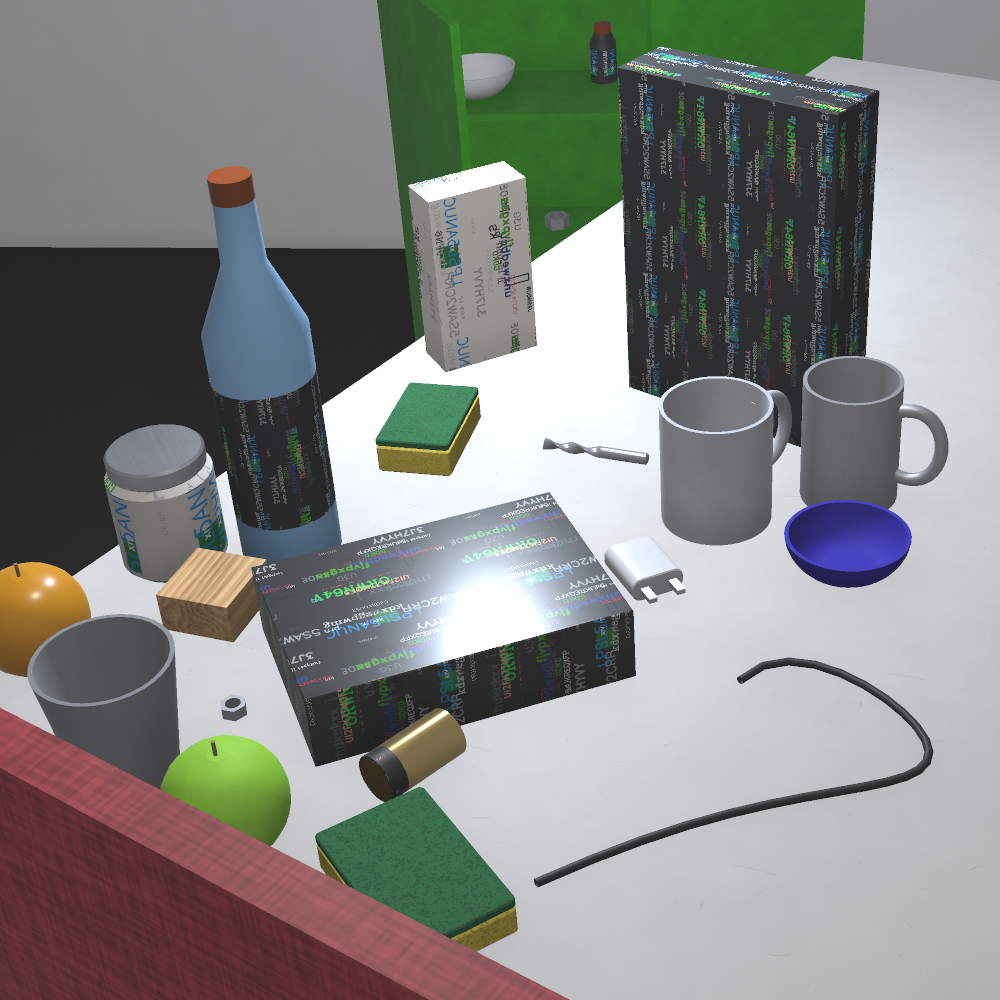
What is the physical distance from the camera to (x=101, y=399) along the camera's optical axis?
3.225m

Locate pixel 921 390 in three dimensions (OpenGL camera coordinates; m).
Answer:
(0.352, 0.091, -1.418)

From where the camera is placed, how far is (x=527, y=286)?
149.6 cm

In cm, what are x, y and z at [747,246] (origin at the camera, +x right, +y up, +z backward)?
(18.9, 19.4, -129.8)

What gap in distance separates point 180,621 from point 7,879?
24.67 inches

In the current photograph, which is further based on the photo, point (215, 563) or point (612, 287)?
point (612, 287)

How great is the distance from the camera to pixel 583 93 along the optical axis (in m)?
2.897

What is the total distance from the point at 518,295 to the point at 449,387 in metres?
0.131

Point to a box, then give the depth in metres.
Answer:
[743, 221], 1.289 metres

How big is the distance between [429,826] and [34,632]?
32.4 centimetres

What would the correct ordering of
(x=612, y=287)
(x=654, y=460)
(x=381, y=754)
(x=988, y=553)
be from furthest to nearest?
(x=612, y=287) > (x=654, y=460) > (x=988, y=553) > (x=381, y=754)

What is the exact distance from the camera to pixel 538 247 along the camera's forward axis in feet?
9.871

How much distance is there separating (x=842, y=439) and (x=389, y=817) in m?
0.453

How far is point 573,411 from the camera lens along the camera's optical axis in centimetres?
143.0

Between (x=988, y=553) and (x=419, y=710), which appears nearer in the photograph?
(x=419, y=710)

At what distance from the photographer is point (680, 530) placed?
126.1cm

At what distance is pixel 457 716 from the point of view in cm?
109.9

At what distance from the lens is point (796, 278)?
4.200 ft
